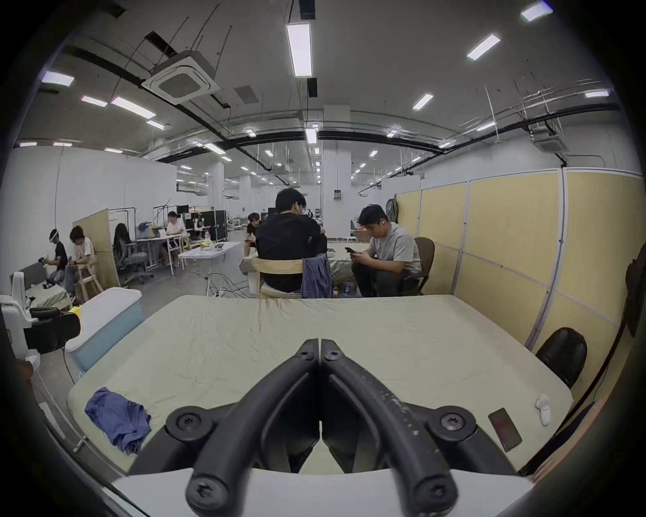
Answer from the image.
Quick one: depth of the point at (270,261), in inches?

About 48.5 in.

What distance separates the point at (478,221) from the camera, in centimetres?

It's 122.7 cm away.

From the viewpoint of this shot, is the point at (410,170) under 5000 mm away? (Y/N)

N

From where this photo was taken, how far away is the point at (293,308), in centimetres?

The camera is 105.7 cm from the point at (293,308).

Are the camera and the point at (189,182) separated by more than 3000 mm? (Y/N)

Y

